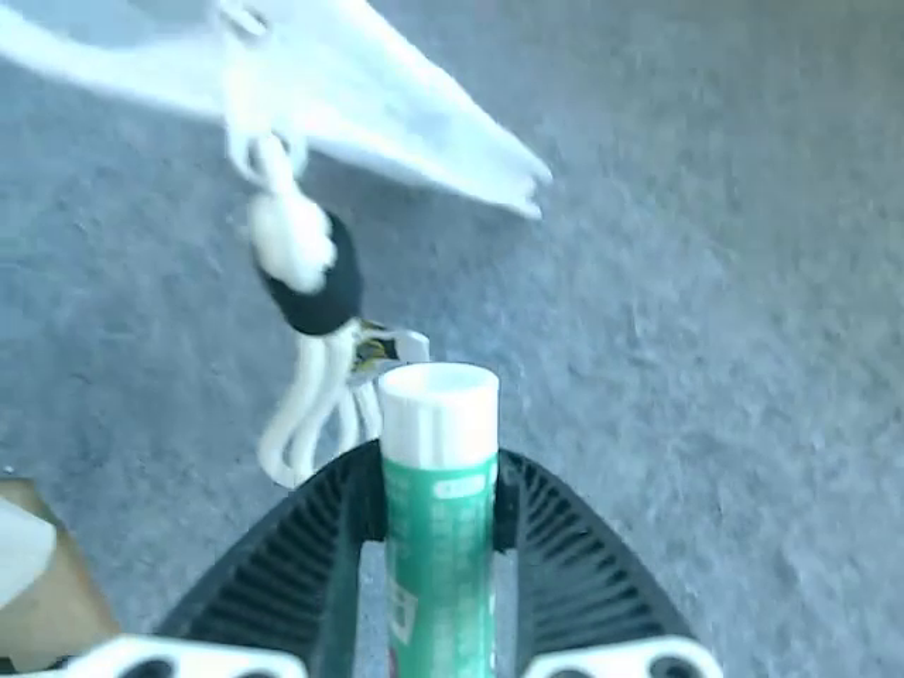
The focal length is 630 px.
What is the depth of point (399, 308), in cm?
25.8
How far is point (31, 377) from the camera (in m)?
0.236
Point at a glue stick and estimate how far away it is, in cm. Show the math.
Position in the image: (439, 537)
Opposite edges: (387, 519), (493, 519)
Size in pixels = 493 - 387 = 106 px
Real size ≈ 1.9 cm
Distance = focal length × real size / size in pixels = 630 × 1.9 / 106 = 11.3 cm
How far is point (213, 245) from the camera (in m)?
0.261
